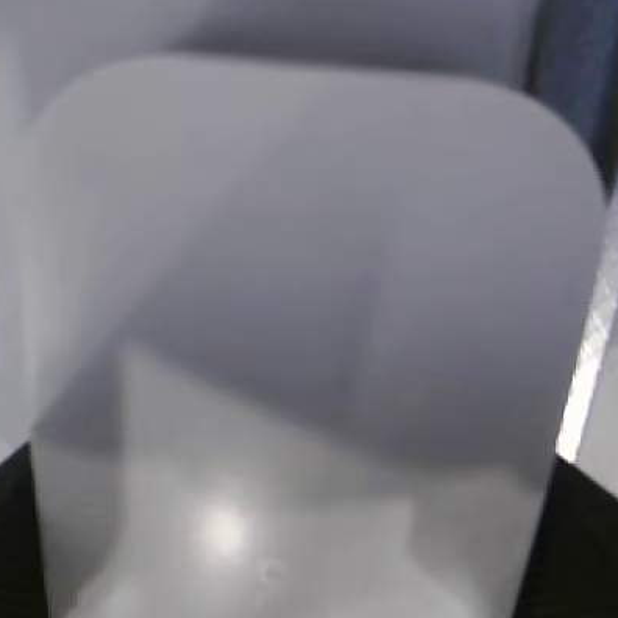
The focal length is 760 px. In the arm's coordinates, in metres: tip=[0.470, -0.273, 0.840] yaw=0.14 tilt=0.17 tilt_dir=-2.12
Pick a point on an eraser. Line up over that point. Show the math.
Eraser: pixel (312, 358)
Going straight down, the gripper lands at: (277, 475)
Offset right in the image ~ 0.005 m
Offset up in the image ~ 0.037 m
Image right, in the arm's axes = (cos(yaw), sin(yaw)) = (cos(0.14), sin(0.14)) = (0.990, 0.140)
Image up, in the arm's axes = (-sin(yaw), cos(yaw)) = (-0.140, 0.990)
Move = offset right * image right + offset up * image up = 0.005 * (0.990, 0.140) + 0.037 * (-0.140, 0.990) = (0.000, 0.037) m
Goal = tip + move = (0.470, -0.273) + (0.000, 0.037) = (0.470, -0.236) m
Distance to move = sqrt(0.000**2 + 0.037**2) = 0.037 m
Lined up to begin with (within 0.02 m)? 0.037 >= 0.02, so no
